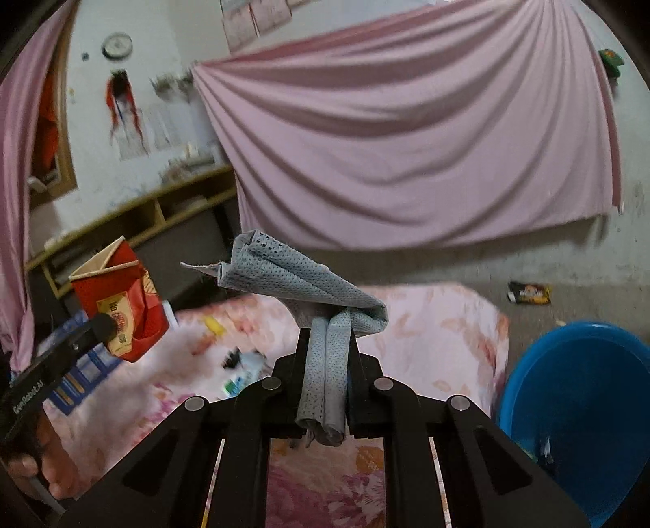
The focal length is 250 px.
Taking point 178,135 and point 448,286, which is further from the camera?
point 178,135

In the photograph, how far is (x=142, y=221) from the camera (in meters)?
0.852

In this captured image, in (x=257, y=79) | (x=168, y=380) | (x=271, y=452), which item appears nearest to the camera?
(x=271, y=452)

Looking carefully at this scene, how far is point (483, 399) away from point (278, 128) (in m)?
1.113

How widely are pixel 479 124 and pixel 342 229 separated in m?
0.701

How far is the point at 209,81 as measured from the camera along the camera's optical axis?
2.923 feet

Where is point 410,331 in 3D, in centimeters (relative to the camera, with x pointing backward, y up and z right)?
(-22.0, -5.7, 8.3)

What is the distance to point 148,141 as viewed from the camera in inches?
37.21

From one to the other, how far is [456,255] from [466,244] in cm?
6.9

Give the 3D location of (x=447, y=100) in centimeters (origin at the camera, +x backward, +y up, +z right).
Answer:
(-64.3, 59.5, 43.6)

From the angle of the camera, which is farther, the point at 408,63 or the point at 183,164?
the point at 183,164

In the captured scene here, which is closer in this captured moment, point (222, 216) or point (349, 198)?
point (349, 198)

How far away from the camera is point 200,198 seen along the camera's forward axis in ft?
3.324

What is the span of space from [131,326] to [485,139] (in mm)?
1015

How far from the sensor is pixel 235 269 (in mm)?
77

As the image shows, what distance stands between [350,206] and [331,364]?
3.068ft

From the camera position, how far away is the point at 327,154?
0.930 meters

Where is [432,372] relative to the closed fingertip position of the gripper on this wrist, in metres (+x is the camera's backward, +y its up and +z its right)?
(-0.041, -0.043, 0.084)

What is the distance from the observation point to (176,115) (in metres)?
1.067

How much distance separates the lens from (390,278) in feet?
3.870

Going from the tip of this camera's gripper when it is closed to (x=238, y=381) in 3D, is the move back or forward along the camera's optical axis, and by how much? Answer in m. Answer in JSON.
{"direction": "forward", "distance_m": 0.057}

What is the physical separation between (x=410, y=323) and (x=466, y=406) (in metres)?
0.173

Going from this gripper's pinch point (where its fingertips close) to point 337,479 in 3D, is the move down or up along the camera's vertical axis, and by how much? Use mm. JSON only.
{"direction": "down", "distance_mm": 92}

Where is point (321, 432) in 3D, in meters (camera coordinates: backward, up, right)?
(-0.069, -0.053, 0.000)

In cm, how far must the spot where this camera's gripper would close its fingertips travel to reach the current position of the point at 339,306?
2.8

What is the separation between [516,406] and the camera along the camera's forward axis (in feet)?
0.524

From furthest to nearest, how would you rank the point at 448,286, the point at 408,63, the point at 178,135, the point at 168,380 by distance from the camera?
the point at 178,135, the point at 408,63, the point at 448,286, the point at 168,380
